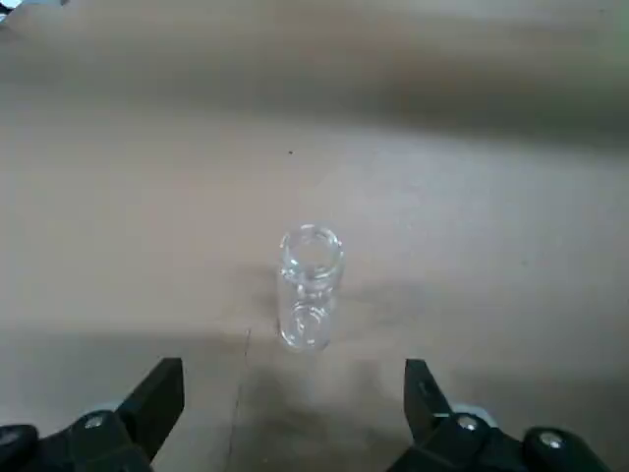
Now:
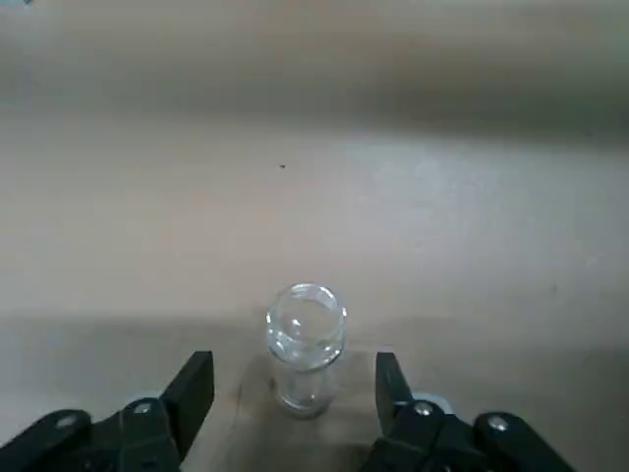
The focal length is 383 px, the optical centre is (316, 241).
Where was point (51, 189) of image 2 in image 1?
[90, 163]
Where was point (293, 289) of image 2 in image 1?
[301, 228]
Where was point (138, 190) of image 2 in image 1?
[165, 167]
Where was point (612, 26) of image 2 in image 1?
[593, 44]
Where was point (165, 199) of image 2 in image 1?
[189, 175]
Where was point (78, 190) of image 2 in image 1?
[113, 165]
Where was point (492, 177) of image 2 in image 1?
[478, 168]
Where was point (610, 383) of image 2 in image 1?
[568, 337]
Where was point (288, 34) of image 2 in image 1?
[300, 40]
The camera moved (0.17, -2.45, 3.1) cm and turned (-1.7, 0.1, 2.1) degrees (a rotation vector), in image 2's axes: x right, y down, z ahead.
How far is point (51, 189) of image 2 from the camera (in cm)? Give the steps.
Same point in image 1: (90, 163)
Lens distortion: small
Corrected for the turn = (90, 163) rotated by (1.7, -0.1, -2.1) degrees = (85, 159)
Shift in x = 85 - 51 = 34 px
Pixels from centre = 85 - 316 = -231 px
Depth = (focal length * move right - pixels from centre * move ahead) / shift = (383 * 0.17 - (-231) * 3.1) / 34 = (65.11 - (-716.1)) / 34 = 781.21 / 34 = 23.0 cm
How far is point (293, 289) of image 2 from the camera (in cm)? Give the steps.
Same point in image 1: (301, 228)
Lens distortion: small
Corrected for the turn = (301, 228) rotated by (1.7, -0.1, -2.1) degrees = (300, 217)
Shift in y = 217 - 289 = -72 px
Pixels from centre = 217 - 241 = -24 px
Depth = (focal length * move down - pixels from centre * move ahead) / shift = (383 * (-2.45) - (-24) * 3.1) / (-72) = (-938.35 - (-74.4)) / (-72) = -863.95 / (-72) = 12.0 cm
